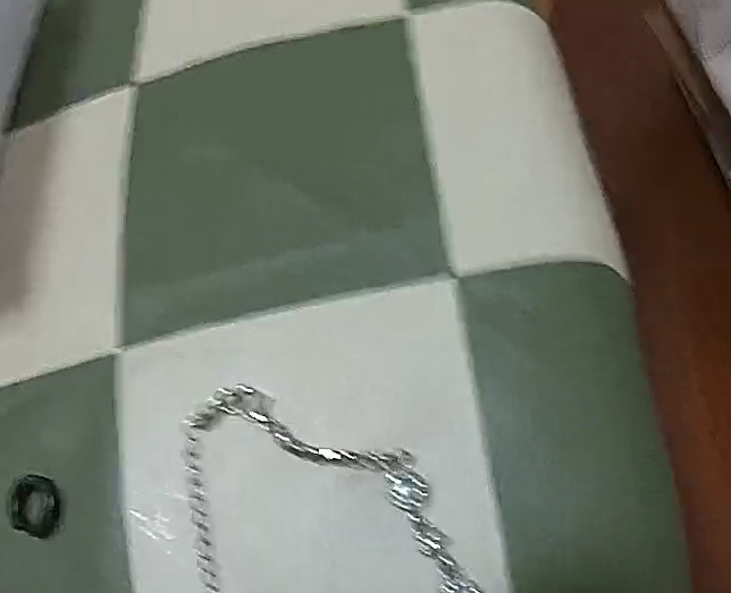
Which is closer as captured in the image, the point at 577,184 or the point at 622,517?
the point at 622,517

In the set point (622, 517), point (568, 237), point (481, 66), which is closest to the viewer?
point (622, 517)

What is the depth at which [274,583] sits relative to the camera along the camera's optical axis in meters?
0.126

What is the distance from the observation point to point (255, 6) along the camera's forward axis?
190 millimetres

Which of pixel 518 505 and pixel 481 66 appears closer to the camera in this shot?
pixel 518 505

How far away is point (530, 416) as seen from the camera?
13.1 cm

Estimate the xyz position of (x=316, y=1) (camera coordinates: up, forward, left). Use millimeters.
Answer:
(84, 186, 16)

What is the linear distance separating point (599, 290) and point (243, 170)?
86mm

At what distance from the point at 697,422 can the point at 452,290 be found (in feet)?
1.592

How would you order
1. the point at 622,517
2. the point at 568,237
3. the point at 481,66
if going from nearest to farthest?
the point at 622,517, the point at 568,237, the point at 481,66

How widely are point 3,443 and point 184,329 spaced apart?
5.3 centimetres

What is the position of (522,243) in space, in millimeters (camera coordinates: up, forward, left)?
(12, 145, -32)

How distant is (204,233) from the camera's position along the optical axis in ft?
0.525

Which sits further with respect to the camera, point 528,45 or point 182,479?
point 528,45

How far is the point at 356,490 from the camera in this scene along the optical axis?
13.1 centimetres

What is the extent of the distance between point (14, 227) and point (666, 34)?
0.601 meters

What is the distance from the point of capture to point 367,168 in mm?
159

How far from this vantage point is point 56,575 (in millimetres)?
135

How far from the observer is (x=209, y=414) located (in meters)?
0.142

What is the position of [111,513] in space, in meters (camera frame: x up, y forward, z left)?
(-0.043, 0.138, 0.056)

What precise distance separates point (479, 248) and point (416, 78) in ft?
0.167

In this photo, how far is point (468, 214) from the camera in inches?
5.91

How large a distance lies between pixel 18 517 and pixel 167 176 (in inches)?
3.43
